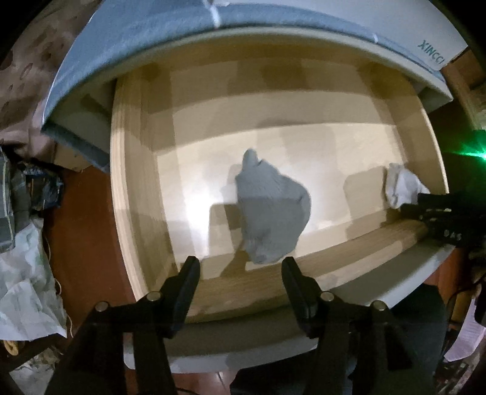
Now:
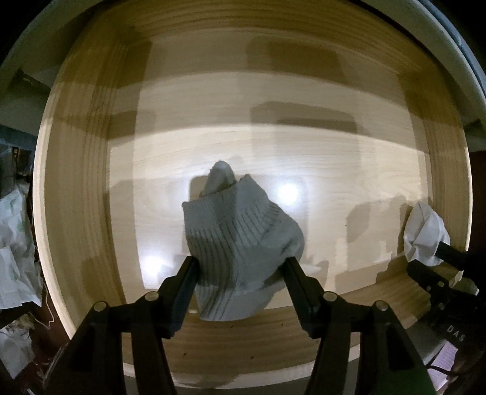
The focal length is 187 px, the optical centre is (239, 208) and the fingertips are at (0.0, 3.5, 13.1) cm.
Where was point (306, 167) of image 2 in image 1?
[302, 152]
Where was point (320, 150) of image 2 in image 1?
[310, 139]
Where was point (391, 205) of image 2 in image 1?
[372, 170]
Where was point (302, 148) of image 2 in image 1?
[296, 139]
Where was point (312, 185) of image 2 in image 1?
[308, 164]
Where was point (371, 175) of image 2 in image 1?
[352, 150]
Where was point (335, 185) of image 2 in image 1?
[326, 161]
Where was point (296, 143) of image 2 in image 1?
[291, 137]
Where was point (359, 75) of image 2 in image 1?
[327, 78]
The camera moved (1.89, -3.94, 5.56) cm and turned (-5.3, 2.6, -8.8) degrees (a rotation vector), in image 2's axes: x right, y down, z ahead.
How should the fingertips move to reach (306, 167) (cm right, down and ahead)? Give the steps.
In image 1: (302, 152)
Lens distortion: too large to triangulate
Estimated depth ≈ 14.0 cm
Right of the camera ≈ 5.3 cm
Down from the camera ≈ -3.3 cm
From the fingertips = (right, down, depth) − fingertips = (5.3, -3.3, 14.0) − (0.0, 3.5, 13.1) = (5.3, -6.8, 0.9) cm
Would the fingertips close on that exact spot? no
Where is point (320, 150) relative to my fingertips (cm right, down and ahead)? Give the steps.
In image 1: (310, 139)
Lens distortion: too large to triangulate
Estimated depth ≈ 14.0 cm
Right of the camera ≈ 6.7 cm
Down from the camera ≈ -4.8 cm
From the fingertips = (right, down, depth) − fingertips = (6.7, -4.8, 14.0) − (0.0, 3.5, 13.1) = (6.7, -8.3, 0.9) cm
Would the fingertips close on that exact spot? no
